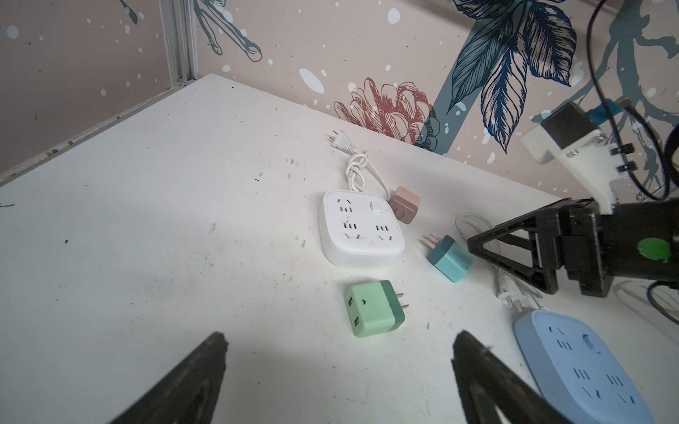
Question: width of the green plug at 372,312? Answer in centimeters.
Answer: 5

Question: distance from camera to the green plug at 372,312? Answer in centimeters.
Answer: 22

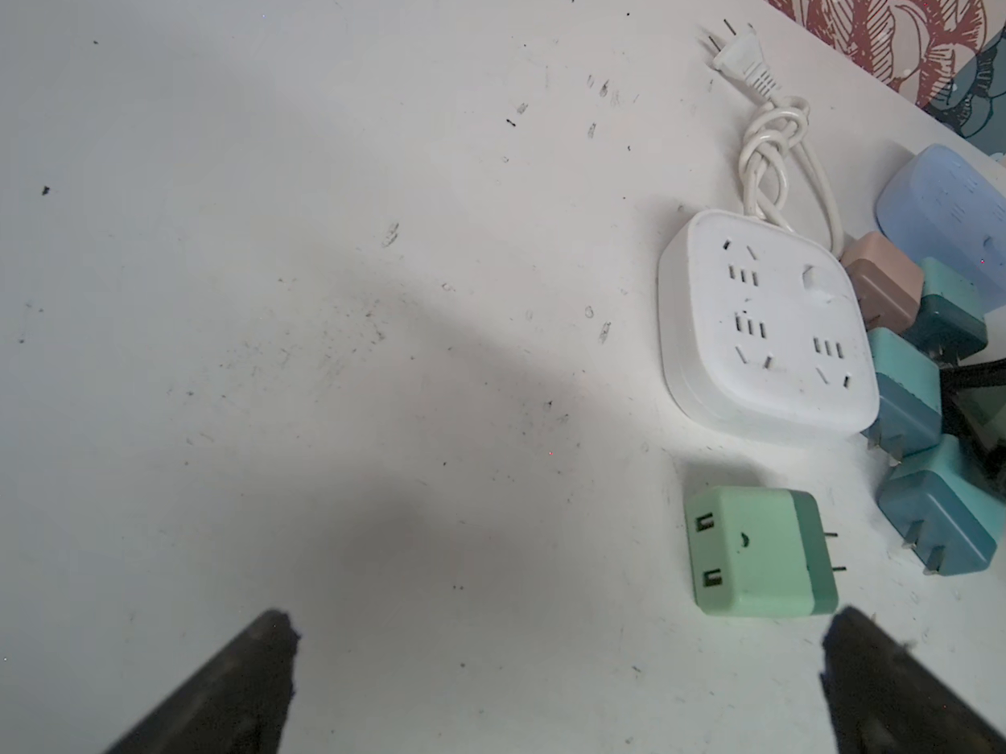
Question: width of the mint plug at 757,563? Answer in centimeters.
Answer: 5

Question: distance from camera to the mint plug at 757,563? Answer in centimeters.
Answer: 19

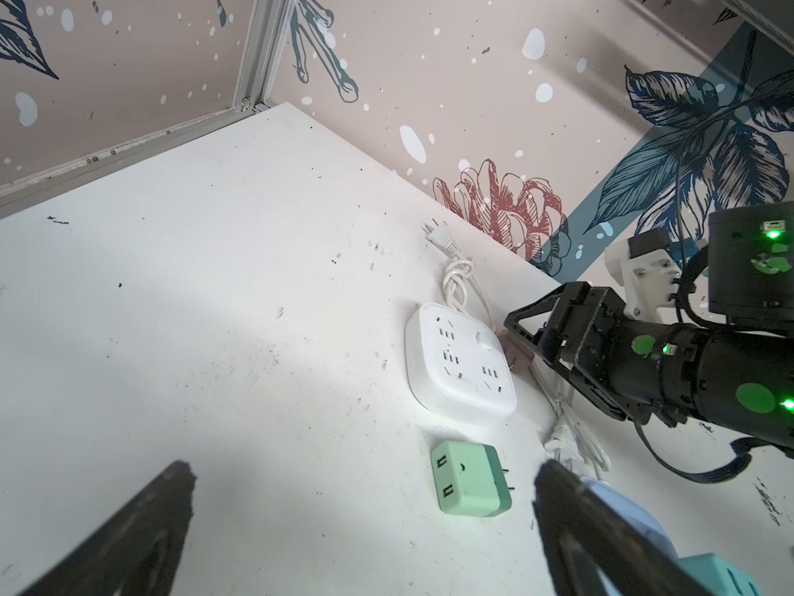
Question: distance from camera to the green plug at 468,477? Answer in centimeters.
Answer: 24

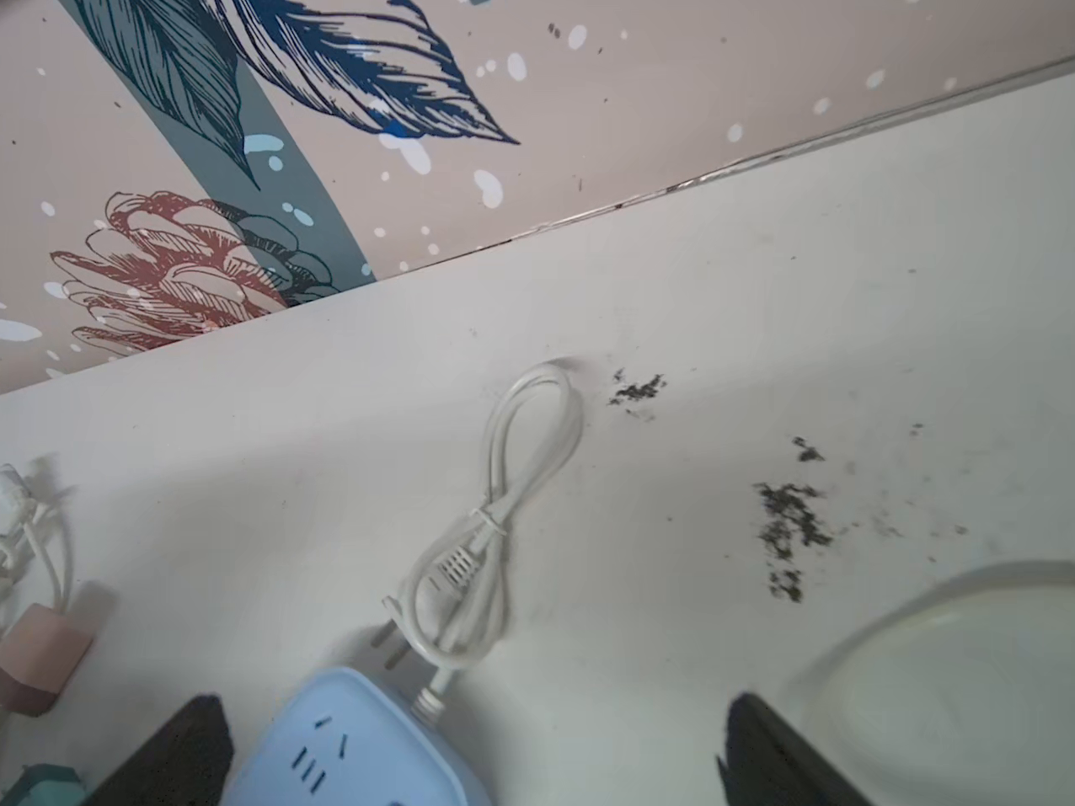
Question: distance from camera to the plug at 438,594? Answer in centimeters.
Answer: 27

